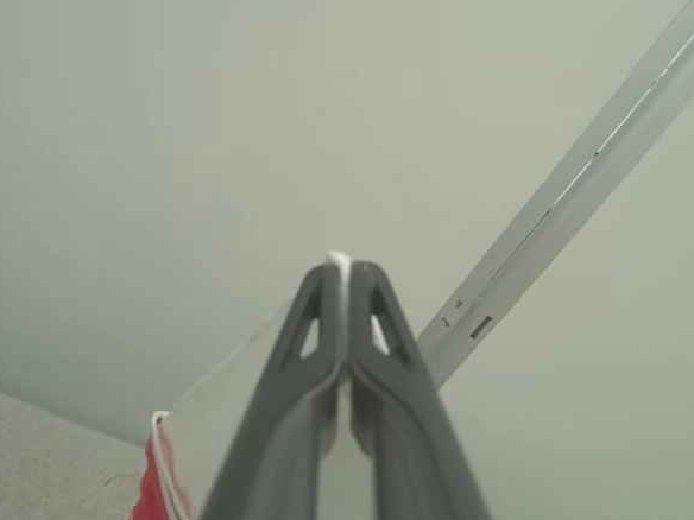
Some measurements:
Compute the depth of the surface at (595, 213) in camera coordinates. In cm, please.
69.2 centimeters
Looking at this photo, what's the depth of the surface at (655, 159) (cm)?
67.0 centimeters
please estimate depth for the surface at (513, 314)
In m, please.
0.735 meters
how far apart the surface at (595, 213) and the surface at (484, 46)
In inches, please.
9.7 inches
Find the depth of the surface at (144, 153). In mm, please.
585 millimeters
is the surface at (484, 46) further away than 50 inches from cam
No
